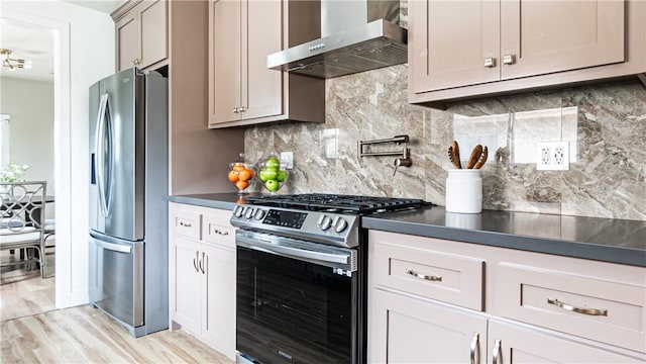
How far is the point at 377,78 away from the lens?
2.31m

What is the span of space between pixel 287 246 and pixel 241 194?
3.70ft

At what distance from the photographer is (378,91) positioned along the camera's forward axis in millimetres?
2305

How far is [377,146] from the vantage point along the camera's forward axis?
7.59 feet

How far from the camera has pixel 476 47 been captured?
1583mm

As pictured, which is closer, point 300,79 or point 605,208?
point 605,208

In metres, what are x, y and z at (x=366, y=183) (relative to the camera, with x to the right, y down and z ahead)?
(0.25, 0.01, 2.38)

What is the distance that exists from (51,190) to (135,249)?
491cm

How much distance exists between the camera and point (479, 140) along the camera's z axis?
1.91m

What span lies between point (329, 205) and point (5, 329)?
2588mm

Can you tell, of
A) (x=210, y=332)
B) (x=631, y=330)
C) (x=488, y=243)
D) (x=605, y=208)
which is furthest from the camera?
(x=210, y=332)

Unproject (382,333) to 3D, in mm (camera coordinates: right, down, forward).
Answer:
(220, 561, 1578)

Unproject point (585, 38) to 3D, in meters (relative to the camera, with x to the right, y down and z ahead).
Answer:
(0.82, -0.45, 1.33)

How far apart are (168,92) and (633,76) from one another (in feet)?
8.27

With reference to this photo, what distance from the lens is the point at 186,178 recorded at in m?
2.88

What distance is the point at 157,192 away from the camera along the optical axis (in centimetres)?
280

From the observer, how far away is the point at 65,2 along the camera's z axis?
3.31 meters

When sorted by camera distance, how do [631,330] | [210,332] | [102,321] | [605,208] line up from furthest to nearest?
1. [102,321]
2. [210,332]
3. [605,208]
4. [631,330]

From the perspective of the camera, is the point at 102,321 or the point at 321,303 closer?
the point at 321,303

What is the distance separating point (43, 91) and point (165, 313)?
5.53 meters

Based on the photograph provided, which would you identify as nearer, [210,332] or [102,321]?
[210,332]

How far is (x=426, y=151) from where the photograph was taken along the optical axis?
2092mm

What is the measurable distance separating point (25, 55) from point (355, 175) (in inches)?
194
